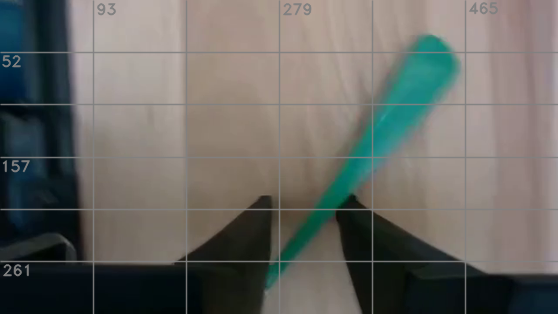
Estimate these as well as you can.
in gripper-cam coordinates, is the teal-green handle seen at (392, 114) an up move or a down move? up
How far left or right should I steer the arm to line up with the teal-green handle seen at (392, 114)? 27 mm to the right
